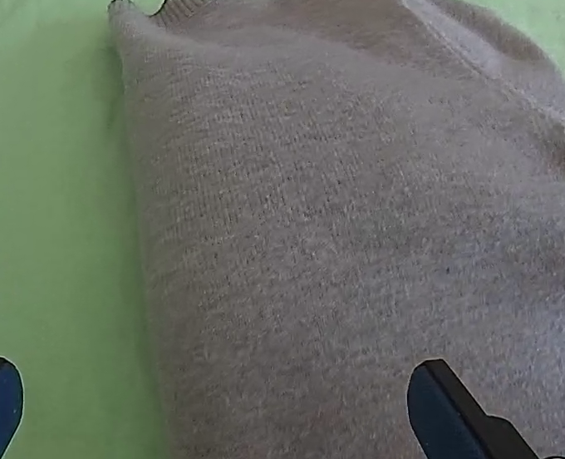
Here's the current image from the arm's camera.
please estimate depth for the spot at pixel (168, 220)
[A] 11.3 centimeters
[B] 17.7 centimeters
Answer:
B
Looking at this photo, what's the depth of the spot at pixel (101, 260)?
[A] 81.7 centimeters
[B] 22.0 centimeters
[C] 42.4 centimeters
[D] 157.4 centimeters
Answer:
B
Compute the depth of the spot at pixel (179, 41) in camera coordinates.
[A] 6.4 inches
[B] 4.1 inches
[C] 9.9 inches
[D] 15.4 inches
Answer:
C
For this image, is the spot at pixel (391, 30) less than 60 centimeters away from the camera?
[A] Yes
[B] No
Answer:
A
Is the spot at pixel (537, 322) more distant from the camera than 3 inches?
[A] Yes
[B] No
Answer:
A
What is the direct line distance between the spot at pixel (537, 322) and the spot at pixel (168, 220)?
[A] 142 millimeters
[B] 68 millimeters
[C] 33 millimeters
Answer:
A
